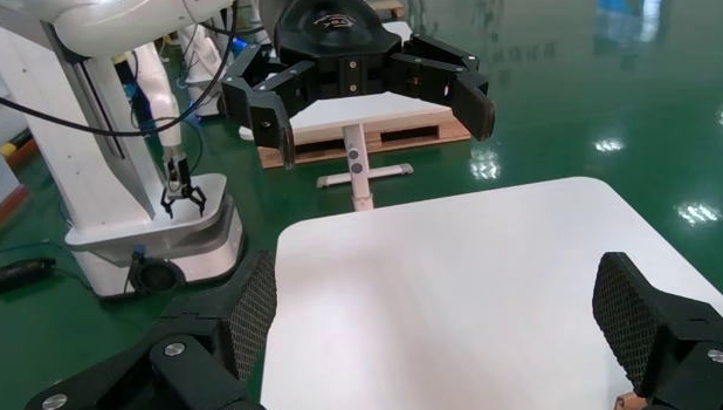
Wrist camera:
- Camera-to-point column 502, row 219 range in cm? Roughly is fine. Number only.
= 84
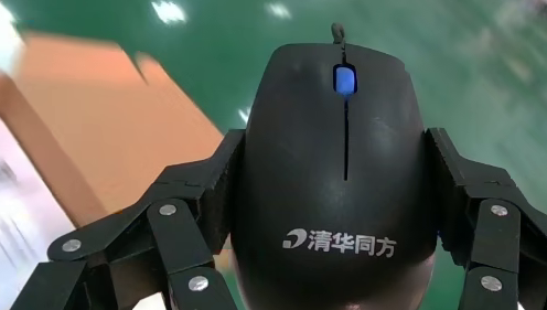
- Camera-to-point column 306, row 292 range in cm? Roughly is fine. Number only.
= 12
